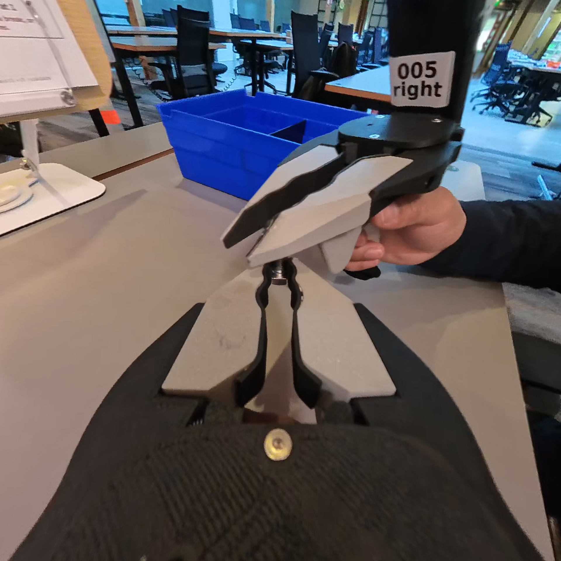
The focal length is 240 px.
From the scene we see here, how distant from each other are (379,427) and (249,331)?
0.047m

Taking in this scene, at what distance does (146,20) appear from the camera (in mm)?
4405

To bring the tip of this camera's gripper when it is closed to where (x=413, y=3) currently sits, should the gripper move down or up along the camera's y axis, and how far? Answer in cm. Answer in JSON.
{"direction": "up", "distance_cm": 12.8}

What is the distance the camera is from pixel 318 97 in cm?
195.1

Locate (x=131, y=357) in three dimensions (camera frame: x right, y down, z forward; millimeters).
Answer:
(-120, 62, 190)

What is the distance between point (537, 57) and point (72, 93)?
8.319 metres

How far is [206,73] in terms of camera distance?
8.342 ft

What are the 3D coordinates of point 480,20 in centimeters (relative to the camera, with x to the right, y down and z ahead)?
(10.1, -13.1, 11.9)

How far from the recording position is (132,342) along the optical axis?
198 mm

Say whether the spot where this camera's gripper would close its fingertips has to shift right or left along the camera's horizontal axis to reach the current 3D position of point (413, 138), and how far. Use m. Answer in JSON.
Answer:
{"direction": "right", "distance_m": 0.076}

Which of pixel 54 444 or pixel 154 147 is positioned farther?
pixel 154 147

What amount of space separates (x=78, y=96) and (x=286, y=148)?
0.251 m

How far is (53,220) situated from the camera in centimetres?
30.3

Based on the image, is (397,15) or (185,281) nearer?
(397,15)

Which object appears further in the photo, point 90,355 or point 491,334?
point 491,334

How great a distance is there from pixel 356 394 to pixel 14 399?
23.5 centimetres

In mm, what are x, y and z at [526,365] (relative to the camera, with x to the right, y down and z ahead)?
(395, 136, 378)

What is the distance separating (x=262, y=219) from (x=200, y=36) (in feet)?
10.617

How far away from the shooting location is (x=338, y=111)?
39.9 cm

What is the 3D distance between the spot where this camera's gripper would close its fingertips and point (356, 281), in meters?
0.142

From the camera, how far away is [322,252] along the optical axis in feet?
0.443

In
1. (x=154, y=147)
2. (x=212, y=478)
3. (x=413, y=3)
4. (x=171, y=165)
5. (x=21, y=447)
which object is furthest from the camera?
(x=154, y=147)

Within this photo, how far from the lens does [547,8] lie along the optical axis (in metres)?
4.708

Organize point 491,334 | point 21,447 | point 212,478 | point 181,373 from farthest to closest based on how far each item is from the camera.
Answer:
point 491,334, point 21,447, point 181,373, point 212,478

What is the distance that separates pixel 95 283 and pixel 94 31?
0.295 meters

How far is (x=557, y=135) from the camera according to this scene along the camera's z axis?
3831 mm

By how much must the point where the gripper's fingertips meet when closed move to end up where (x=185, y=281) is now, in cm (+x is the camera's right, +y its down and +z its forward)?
(-9.9, 1.6, 9.5)
